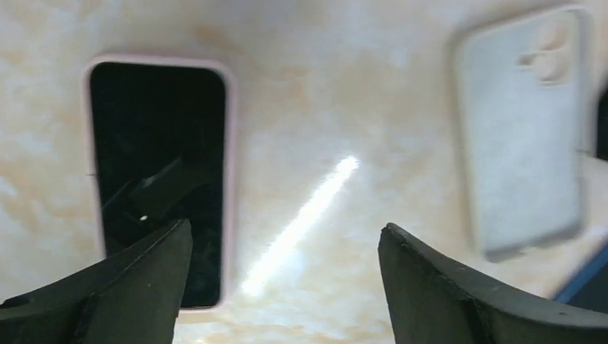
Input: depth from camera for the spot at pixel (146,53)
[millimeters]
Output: 196 millimeters.
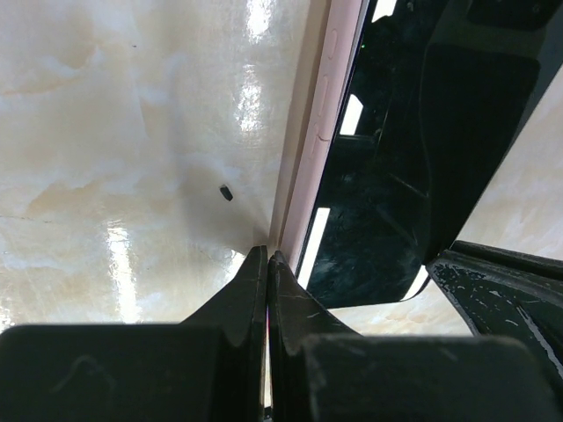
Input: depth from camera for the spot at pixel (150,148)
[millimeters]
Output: 108 millimeters.
